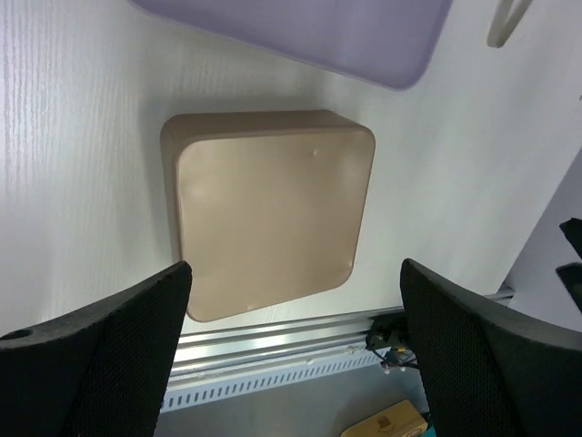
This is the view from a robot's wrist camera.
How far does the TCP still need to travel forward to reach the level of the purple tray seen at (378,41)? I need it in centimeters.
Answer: About 28.3 centimeters.
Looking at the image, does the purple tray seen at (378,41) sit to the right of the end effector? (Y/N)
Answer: Y.
